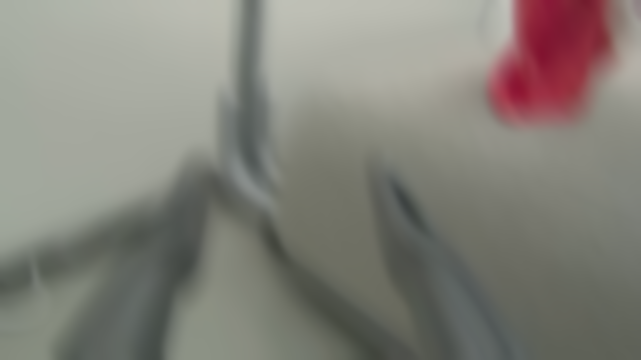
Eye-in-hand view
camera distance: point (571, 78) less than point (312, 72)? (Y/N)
Y

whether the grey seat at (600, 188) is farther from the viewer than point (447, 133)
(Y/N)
N

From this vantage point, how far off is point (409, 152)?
around 0.385 m

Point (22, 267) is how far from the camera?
around 0.590 m

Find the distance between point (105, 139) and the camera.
around 0.545 m

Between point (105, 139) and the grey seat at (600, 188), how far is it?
around 0.568 m

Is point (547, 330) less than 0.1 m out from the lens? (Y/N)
N

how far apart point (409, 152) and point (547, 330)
around 0.180 m

